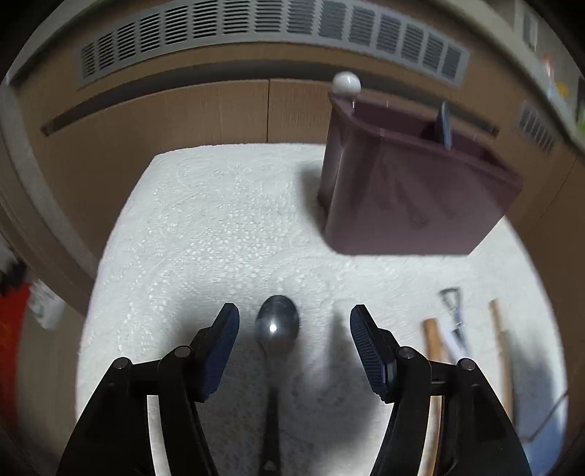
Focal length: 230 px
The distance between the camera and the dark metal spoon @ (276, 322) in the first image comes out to 12 cm.
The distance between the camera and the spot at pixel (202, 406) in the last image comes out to 10 cm.
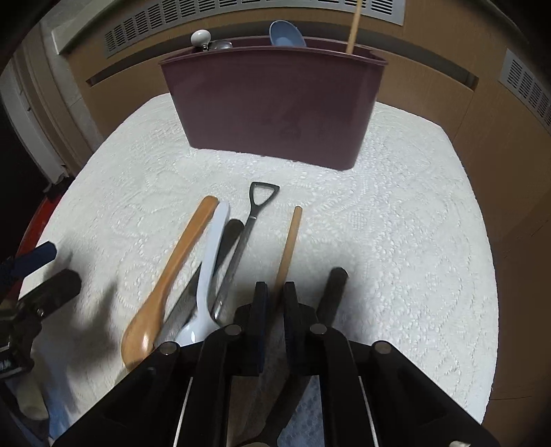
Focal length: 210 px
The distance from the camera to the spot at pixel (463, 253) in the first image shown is 19 cm.
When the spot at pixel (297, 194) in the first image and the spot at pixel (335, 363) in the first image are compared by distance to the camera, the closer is the spot at pixel (335, 363) in the first image.
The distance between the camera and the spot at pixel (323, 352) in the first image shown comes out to 13 cm.
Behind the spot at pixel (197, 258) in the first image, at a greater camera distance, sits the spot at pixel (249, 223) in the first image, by 3 cm.
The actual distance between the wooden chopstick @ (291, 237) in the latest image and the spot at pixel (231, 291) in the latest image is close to 5 cm.
